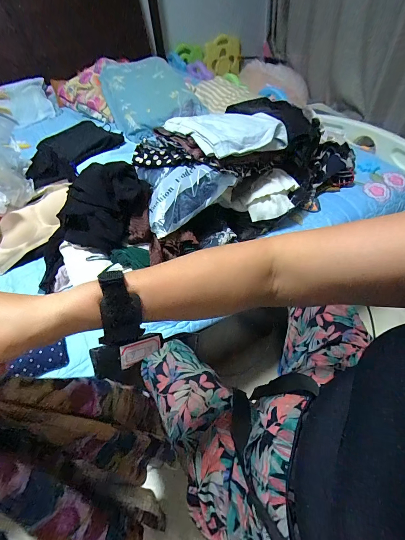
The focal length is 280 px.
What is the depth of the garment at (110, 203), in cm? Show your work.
Opposite edges: (128, 163), (76, 245)
Real size ~ 24.8 cm
Size in the image = sqrt((128 - 76)**2 + (245 - 163)**2) = 97 px
Depth = focal length * real size / size in the image = 280 * 24.8 / 97 = 71.6 cm
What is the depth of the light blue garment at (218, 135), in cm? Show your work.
Opposite edges: (165, 129), (285, 127)
Real size ~ 31.5 cm
Size in the image = sqrt((285 - 165)**2 + (129 - 127)**2) = 120 px
Depth = focal length * real size / size in the image = 280 * 31.5 / 120 = 73.5 cm
